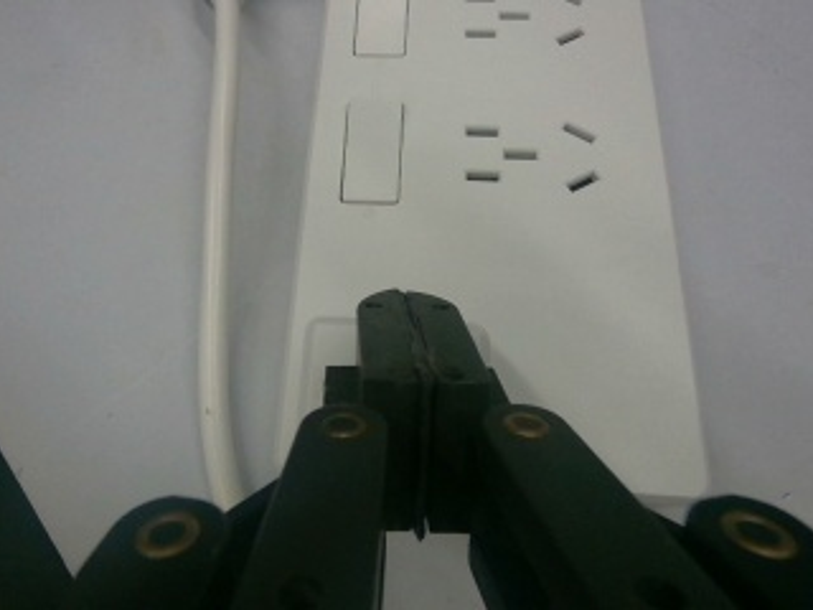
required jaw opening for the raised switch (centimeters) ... 1.3
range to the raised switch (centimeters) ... 13.3
